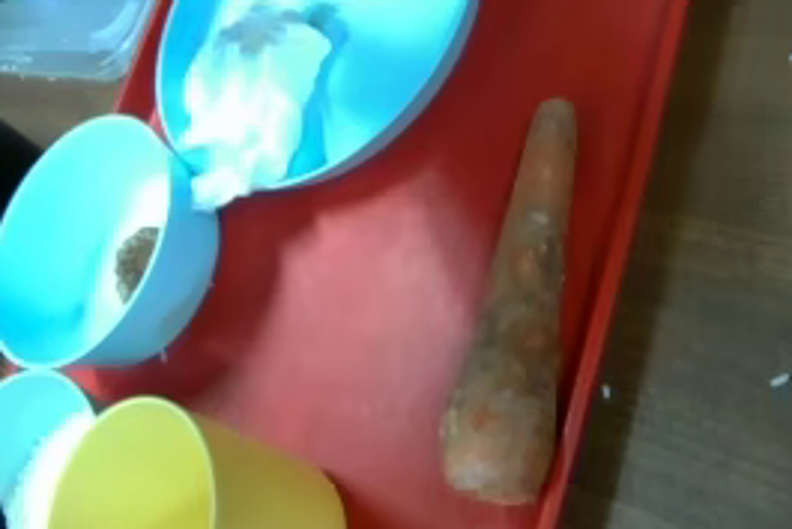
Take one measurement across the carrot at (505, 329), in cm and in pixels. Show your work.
Actual size ~ 11.3 cm
Edges: (492, 500), (518, 172)
Apparent size = sqrt((518 - 492)**2 + (500 - 172)**2) = 329 px
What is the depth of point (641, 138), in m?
0.336
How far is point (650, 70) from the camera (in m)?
0.354
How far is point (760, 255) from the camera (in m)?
0.312
